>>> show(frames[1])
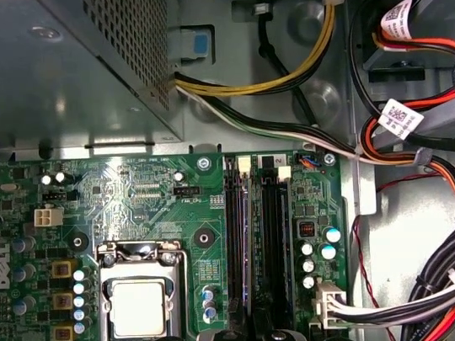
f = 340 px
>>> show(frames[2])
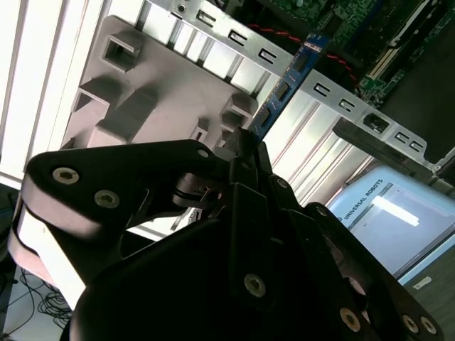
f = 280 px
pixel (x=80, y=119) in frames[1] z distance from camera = 144 millimeters
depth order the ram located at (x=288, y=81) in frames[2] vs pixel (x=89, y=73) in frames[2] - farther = pixel (x=89, y=73) in frames[2]
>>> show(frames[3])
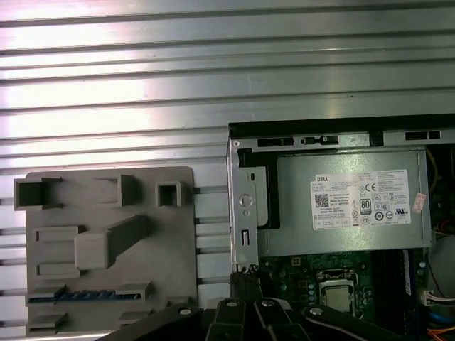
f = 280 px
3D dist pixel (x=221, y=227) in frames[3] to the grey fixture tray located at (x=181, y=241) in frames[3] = 55 millimeters
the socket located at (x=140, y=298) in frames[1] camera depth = 185 millimeters
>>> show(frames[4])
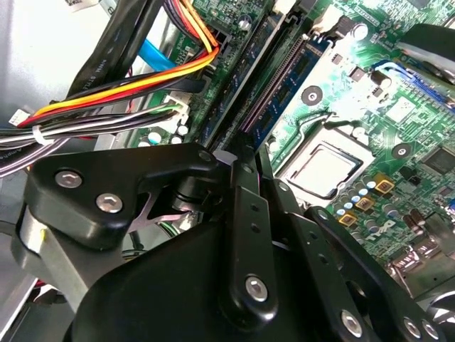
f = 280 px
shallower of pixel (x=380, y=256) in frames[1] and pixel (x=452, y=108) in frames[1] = pixel (x=452, y=108) in frames[1]
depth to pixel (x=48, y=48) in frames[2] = 329 millimeters
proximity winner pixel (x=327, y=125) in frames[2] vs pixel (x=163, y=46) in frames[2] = pixel (x=163, y=46) in frames[2]
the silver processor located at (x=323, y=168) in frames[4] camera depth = 184 millimeters
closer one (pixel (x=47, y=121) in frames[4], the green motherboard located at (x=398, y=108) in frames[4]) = pixel (x=47, y=121) in frames[4]
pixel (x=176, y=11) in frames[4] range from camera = 100 millimeters
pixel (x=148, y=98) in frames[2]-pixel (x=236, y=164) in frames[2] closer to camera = pixel (x=236, y=164) in frames[2]
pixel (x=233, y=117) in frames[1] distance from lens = 191 millimeters
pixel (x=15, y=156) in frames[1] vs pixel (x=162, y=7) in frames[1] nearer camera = pixel (x=162, y=7) in frames[1]
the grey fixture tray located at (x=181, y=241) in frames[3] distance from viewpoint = 367 millimeters
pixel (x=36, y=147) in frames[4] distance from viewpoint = 121 millimeters
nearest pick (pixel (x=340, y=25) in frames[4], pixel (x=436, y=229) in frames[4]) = pixel (x=340, y=25) in frames[4]
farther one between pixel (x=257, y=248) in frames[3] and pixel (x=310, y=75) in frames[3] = pixel (x=310, y=75) in frames[3]
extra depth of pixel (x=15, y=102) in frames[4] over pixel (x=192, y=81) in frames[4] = 61 millimeters
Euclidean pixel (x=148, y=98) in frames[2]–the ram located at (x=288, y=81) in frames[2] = 245 millimeters
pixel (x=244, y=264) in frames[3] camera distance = 202 millimeters
